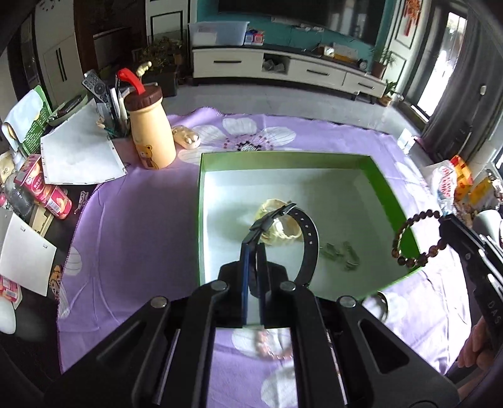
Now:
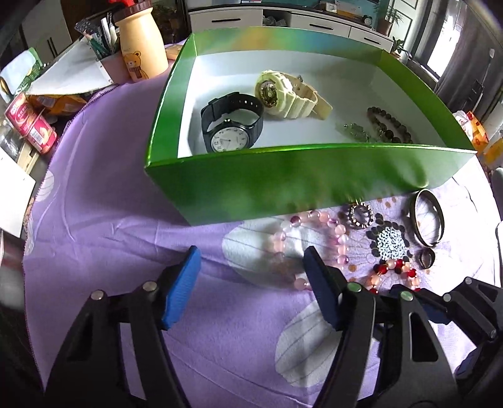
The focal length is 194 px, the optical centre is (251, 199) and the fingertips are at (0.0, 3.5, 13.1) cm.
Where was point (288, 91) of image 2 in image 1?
[278, 233]
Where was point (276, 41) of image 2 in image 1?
[272, 162]
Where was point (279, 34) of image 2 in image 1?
[275, 156]
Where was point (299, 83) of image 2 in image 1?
[288, 220]
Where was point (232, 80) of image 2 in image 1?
[234, 192]
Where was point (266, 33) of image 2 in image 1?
[264, 155]
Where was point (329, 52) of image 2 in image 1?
[318, 166]
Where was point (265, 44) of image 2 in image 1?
[262, 164]
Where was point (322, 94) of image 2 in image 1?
[308, 213]
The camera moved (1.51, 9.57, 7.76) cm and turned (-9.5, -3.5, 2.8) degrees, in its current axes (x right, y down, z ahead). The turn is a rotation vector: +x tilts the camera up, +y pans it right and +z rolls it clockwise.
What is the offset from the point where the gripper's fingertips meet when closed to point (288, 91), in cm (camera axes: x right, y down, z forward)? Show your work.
Same point in image 1: (278, 233)
Lens distortion: too large to triangulate
Depth by eye ≈ 15.1 cm
Right of the camera ≈ 3.3 cm
Down from the camera ≈ -9.6 cm
Offset = (right, down, depth) - fingertips = (3.3, -9.6, 15.1) - (0.0, 3.5, 13.1) = (3.3, -13.1, 2.0) cm
Is that point where the fingertips would close? no
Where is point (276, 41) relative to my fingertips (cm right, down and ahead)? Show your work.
Same point in image 1: (272, 162)
Lens distortion: too large to triangulate
Depth by eye ≈ 17.9 cm
Right of the camera ≈ 3.1 cm
Down from the camera ≈ -19.4 cm
Offset = (right, down, depth) - fingertips = (3.1, -19.4, 17.9) - (0.0, 3.5, 13.1) = (3.1, -22.9, 4.8) cm
Is that point where the fingertips would close? no
